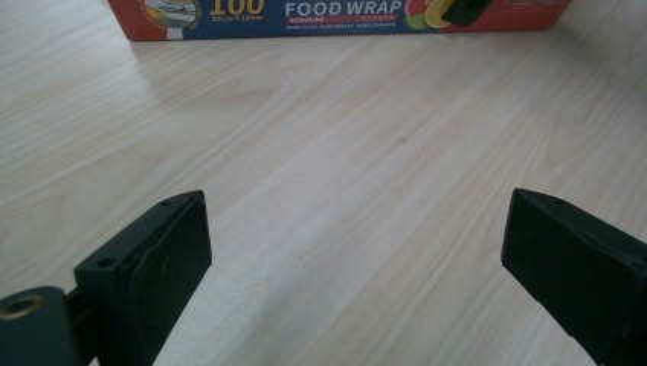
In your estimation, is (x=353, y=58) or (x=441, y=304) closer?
(x=441, y=304)

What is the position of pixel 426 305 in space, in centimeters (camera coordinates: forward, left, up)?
(16.8, -5.2, -6.3)

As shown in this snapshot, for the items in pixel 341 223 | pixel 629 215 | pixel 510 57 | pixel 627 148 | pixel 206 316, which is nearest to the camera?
pixel 206 316

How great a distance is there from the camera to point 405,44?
253 millimetres

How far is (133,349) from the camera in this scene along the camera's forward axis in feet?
0.202

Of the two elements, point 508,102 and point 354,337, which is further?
point 508,102

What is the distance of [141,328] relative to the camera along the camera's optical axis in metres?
0.063

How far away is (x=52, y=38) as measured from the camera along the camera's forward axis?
0.220 m

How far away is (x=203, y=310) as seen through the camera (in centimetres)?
15.7

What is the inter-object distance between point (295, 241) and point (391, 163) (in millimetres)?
76

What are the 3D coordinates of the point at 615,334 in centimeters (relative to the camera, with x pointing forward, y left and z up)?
(6.4, -5.6, -2.9)

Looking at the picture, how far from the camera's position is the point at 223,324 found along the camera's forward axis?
15.5cm

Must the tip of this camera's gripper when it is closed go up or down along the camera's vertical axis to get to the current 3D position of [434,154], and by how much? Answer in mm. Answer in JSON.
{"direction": "up", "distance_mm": 26}

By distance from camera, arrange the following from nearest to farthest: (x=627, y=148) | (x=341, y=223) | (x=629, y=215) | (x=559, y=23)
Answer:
(x=341, y=223) < (x=629, y=215) < (x=627, y=148) < (x=559, y=23)

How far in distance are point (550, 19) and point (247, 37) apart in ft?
0.815

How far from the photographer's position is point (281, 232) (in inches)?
7.00

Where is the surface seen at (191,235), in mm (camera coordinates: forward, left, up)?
(85, 34, -14)

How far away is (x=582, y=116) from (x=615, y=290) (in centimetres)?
23.1

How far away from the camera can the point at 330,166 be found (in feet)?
0.654

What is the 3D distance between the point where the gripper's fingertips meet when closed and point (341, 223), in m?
0.072

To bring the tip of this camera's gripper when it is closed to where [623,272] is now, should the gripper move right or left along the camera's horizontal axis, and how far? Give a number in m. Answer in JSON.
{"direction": "right", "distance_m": 0.046}

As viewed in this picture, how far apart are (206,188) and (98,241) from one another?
58 millimetres

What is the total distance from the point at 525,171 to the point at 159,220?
0.217m

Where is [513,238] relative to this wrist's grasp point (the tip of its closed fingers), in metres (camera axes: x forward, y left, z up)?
(-0.021, -0.044, -0.008)

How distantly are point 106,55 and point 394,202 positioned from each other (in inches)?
8.31

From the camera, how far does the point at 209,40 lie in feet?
0.769

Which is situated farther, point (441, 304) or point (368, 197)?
point (368, 197)
